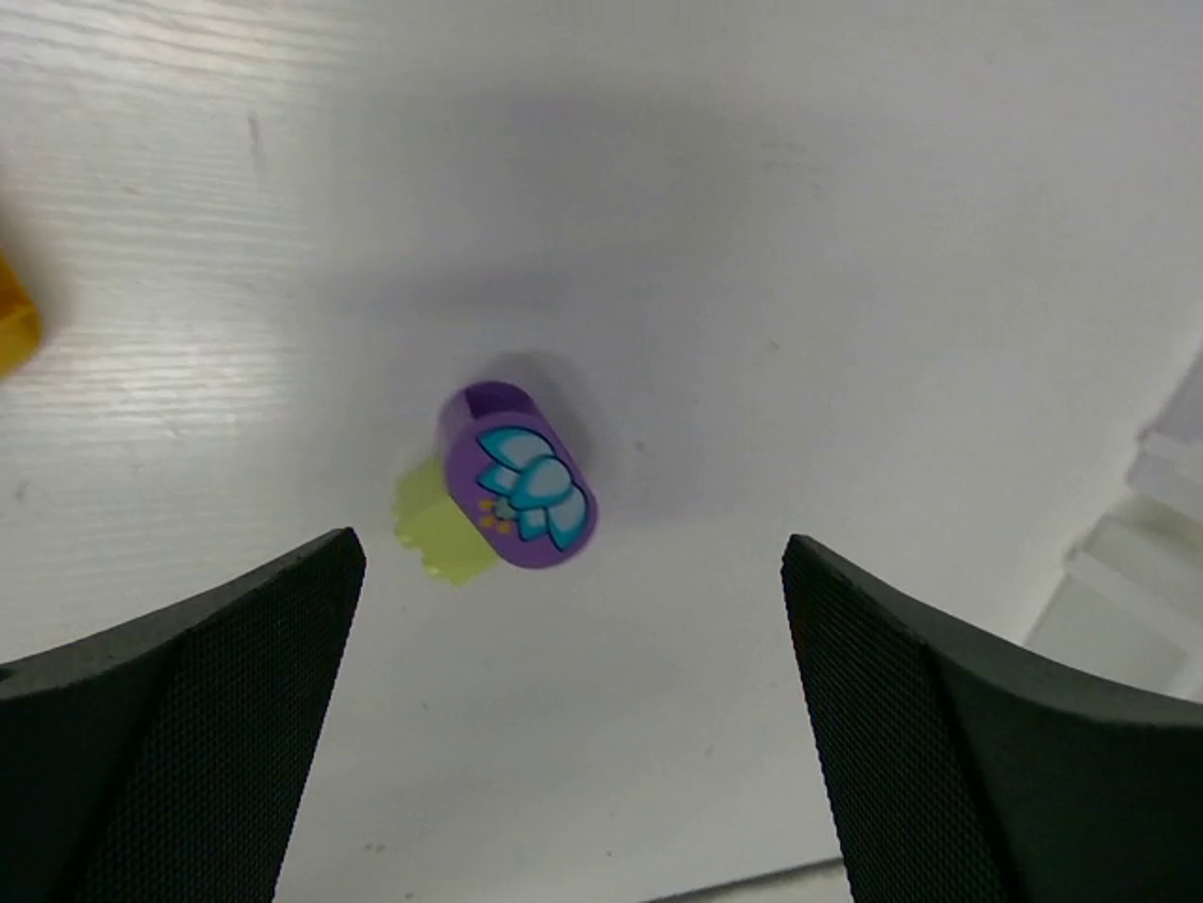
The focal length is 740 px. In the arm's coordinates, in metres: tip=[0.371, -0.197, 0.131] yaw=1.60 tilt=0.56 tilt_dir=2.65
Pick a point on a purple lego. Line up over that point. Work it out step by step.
Purple lego: pixel (512, 475)
Going straight down, the gripper lands at: (481, 376)
Error right in the image ≈ 0.004 m
Error up in the image ≈ -0.025 m
Image right, in the arm's axes = (cos(yaw), sin(yaw)) = (cos(1.60), sin(1.60)) = (-0.029, 1.000)
Image up, in the arm's axes = (-sin(yaw), cos(yaw)) = (-1.000, -0.029)
Move = error right * image right + error up * image up = 0.004 * (-0.029, 1.000) + (-0.025) * (-1.000, -0.029) = (0.025, 0.005) m
New position = tip + move = (0.371, -0.197) + (0.025, 0.005) = (0.396, -0.192) m
Distance to move = sqrt(0.025^2 + 0.005^2) = 0.025 m
Lined up before moving (within 0.02 m)? 0.025 >= 0.02, so no
